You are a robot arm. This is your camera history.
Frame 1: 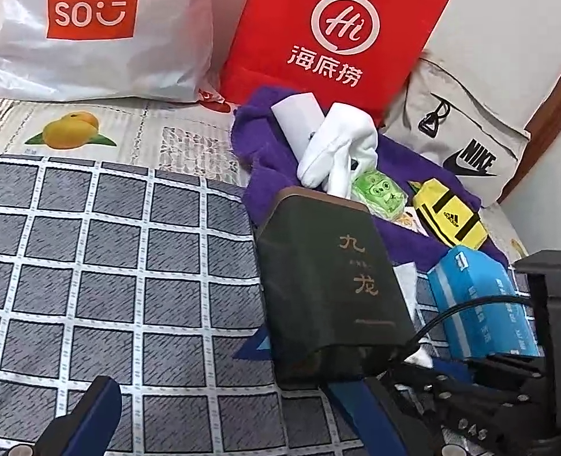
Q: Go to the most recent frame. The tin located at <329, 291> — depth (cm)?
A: 19.6 centimetres
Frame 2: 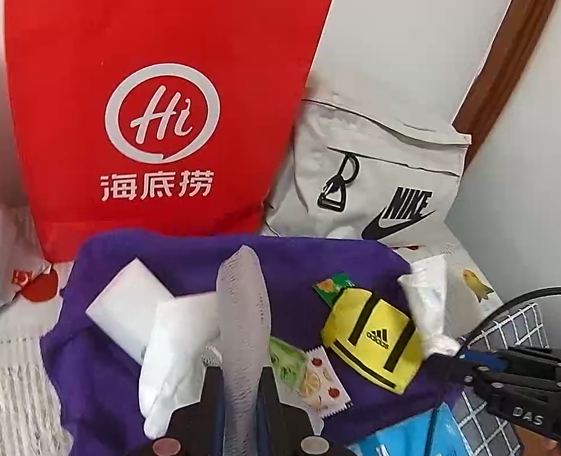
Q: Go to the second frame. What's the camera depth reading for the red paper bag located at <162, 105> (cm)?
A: 23.7 centimetres
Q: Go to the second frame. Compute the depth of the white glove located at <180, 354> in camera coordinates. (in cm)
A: 20.0 centimetres
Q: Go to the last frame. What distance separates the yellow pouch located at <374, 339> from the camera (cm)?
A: 32.7 centimetres
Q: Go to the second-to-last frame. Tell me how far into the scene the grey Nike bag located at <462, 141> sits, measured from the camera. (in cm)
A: 50.5 centimetres
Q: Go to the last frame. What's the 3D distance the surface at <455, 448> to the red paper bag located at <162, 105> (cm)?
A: 35.1 centimetres
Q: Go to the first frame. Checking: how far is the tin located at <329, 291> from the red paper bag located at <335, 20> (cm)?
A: 34.4 centimetres
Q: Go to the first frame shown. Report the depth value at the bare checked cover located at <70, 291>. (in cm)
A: 18.9 centimetres
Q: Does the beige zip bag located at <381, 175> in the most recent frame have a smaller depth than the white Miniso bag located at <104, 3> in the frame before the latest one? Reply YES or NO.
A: NO
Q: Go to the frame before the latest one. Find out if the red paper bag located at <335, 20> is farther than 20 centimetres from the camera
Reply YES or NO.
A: YES
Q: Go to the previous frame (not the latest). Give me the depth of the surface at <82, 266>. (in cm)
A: 20.3 centimetres
